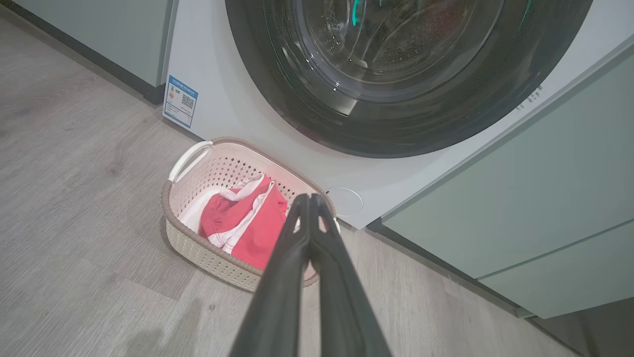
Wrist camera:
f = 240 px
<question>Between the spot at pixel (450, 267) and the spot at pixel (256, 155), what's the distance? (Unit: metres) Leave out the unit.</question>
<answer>0.737</answer>
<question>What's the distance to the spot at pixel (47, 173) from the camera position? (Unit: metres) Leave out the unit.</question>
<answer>0.433</answer>
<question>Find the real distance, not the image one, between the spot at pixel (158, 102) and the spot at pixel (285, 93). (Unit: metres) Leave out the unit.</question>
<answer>0.411</answer>
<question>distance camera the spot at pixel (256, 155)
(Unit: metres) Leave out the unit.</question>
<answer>0.533</answer>
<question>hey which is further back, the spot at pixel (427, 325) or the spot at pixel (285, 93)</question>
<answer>spot at pixel (427, 325)</answer>
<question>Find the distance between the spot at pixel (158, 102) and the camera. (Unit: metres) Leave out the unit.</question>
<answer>0.637</answer>
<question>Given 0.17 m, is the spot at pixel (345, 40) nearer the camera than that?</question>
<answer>No</answer>
